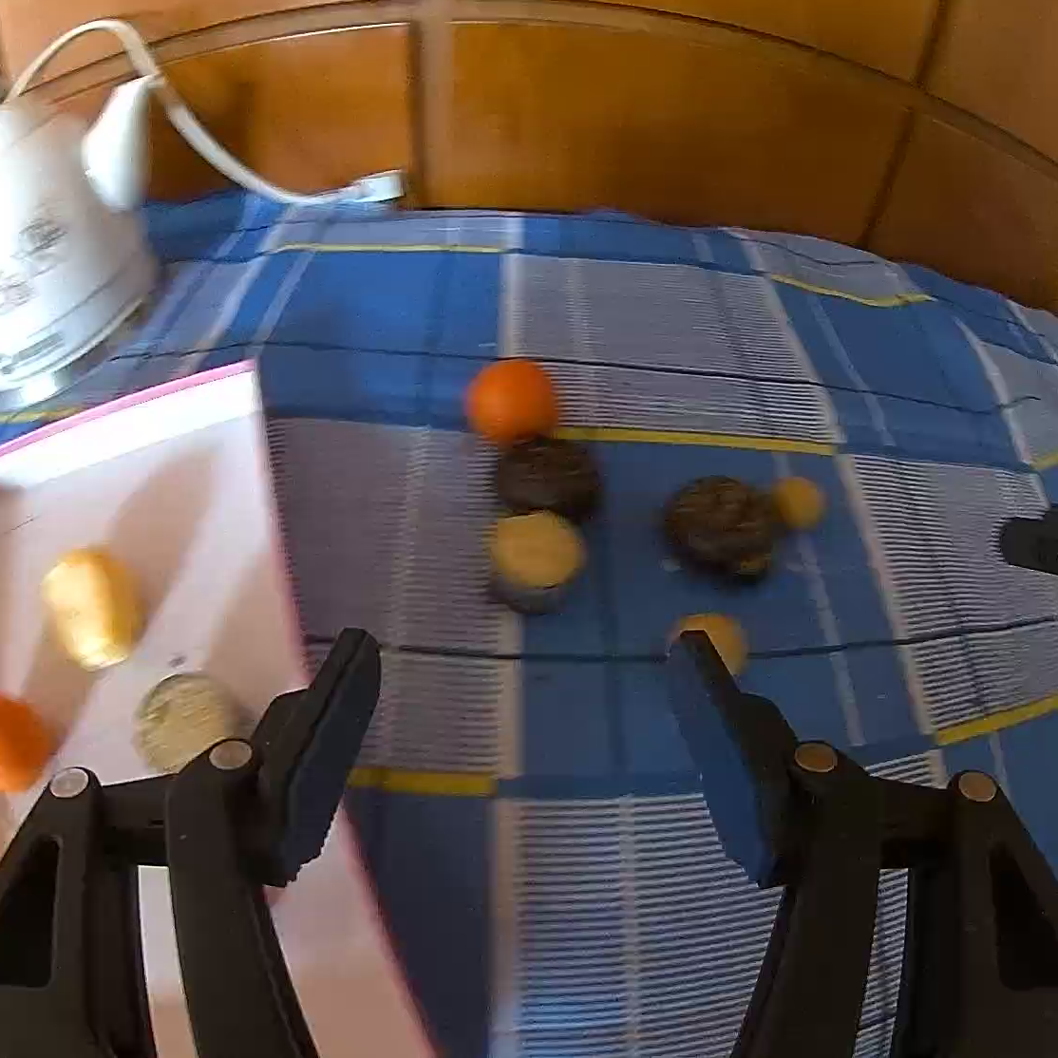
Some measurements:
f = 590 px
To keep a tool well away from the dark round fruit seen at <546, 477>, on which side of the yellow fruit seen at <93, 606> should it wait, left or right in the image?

left

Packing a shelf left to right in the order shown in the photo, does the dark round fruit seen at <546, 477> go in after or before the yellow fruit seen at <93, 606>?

after

